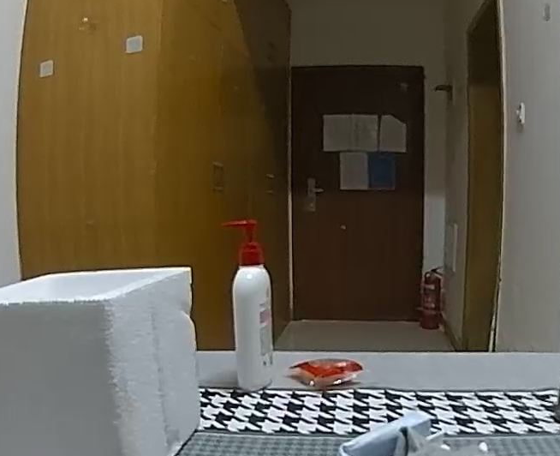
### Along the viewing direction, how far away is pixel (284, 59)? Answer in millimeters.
3931 mm

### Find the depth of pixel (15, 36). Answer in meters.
1.730 m

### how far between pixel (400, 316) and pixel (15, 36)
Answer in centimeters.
340.2 cm

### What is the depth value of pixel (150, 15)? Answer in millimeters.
1678 mm

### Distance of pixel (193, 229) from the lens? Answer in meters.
2.056 m

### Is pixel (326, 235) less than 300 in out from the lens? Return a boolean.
true

